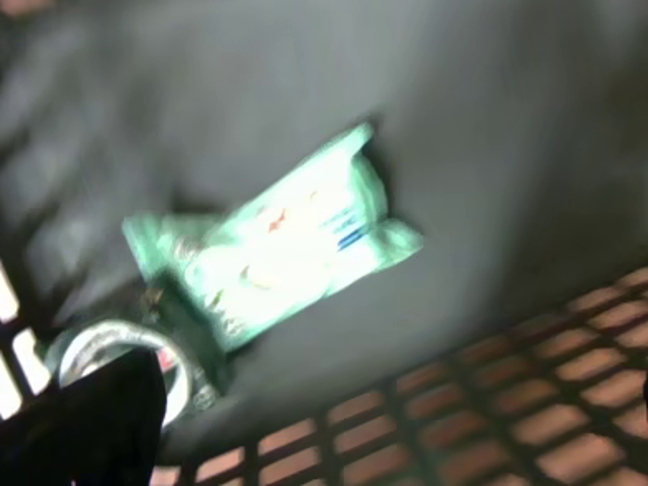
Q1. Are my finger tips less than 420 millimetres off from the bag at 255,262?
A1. yes

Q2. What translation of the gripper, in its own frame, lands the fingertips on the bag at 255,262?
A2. 69 millimetres left, 73 millimetres down, 146 millimetres forward

